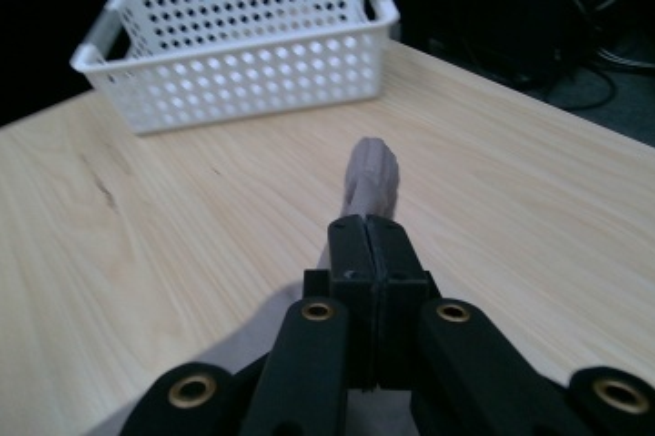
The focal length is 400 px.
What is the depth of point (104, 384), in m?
0.218
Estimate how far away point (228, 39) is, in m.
0.466
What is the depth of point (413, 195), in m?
0.287
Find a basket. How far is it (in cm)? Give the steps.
Location: (239, 55)
Edges: (71, 67), (381, 67)
Size in the image = 381 - 71 = 310 px
Actual size: about 25.2 cm
Depth = focal length * actual size / size in the image = 400 * 25.2 / 310 = 32.5 cm
